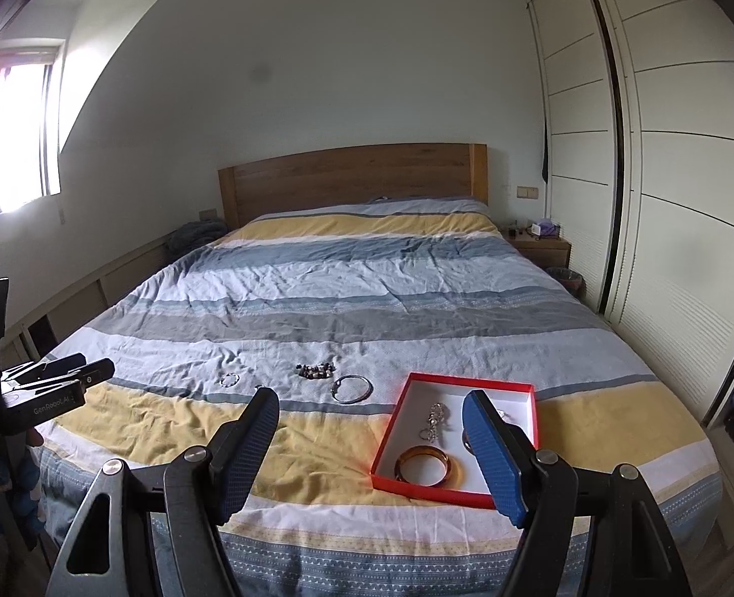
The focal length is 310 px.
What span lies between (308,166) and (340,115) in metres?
0.423

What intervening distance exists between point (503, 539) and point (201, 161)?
2.578 metres

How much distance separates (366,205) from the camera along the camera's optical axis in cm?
176.4

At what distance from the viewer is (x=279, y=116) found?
71.82 inches

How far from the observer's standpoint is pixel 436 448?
14.83 inches

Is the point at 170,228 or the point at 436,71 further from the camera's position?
the point at 170,228

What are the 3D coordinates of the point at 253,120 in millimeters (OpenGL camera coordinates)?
(-803, 1271, -1834)

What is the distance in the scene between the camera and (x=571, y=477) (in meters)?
0.063

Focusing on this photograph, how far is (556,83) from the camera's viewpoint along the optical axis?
1385 mm

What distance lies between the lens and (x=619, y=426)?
33.3 centimetres

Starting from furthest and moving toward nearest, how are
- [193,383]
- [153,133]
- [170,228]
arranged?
[170,228]
[153,133]
[193,383]

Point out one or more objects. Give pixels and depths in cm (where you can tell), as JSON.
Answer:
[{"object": "red box", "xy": [390, 437], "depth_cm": 40.1}, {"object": "small bead ring", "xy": [229, 380]}, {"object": "silver bangle", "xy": [352, 389]}, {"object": "nightstand", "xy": [539, 243], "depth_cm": 169.7}, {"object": "amber bangle", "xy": [426, 466]}, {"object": "dark bead bracelet", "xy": [316, 370]}]

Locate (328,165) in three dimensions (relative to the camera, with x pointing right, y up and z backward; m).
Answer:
(-0.254, 0.881, -1.903)

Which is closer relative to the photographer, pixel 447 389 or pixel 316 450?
pixel 316 450

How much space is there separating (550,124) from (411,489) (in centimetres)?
232.1

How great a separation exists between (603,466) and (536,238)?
1.782m

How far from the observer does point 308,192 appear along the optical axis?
197.9 centimetres

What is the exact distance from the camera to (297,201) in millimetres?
2005
